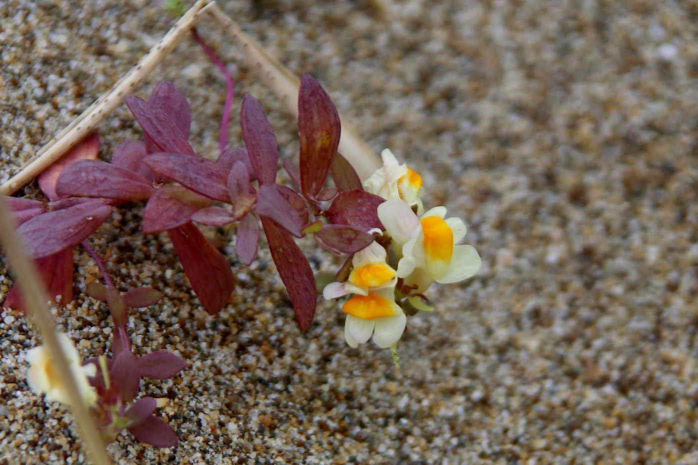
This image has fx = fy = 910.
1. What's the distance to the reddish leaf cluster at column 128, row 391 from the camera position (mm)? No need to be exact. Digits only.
107
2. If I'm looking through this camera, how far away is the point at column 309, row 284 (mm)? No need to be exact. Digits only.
116
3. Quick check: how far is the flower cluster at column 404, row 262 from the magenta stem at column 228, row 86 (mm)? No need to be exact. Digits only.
58
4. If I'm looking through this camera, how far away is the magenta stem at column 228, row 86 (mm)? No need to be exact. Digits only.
151
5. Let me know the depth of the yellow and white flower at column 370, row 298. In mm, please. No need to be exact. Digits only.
109
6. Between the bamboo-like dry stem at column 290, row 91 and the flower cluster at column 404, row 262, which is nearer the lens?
flower cluster
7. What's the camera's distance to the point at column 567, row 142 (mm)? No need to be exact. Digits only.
166
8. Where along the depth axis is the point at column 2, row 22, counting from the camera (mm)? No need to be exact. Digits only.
136
